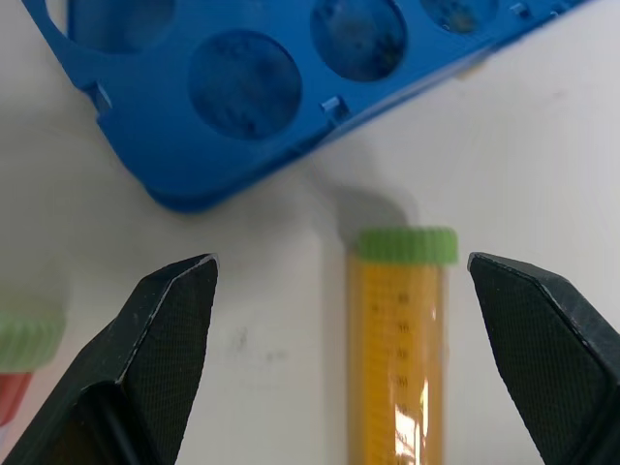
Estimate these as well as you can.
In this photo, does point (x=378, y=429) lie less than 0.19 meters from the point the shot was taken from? Yes
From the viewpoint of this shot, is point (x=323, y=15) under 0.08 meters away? No
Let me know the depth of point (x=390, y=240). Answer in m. 0.128 meters
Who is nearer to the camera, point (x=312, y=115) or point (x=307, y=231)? Point (x=312, y=115)
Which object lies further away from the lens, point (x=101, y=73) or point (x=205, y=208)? Point (x=205, y=208)
